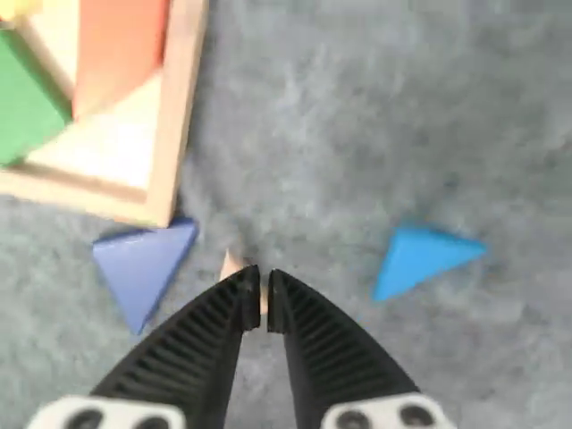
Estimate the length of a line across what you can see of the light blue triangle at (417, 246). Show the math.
Actual span ≈ 2.2 cm
Edges: (408, 226), (431, 276)
Apparent span = sqrt((431 - 408)^2 + (276 - 226)^2) = 55 px
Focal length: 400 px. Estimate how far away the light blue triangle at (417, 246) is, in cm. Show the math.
Distance from the camera = focal length * actual span / apparent span = 400 * 2.2 / 55 = 16.0 cm
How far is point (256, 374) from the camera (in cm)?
19.6
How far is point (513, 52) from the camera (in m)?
0.137
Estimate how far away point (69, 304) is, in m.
0.182
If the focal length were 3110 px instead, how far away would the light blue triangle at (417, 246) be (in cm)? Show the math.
Distance from the camera = focal length * actual span / apparent span = 3110 * 2.2 / 55 = 124.4 cm
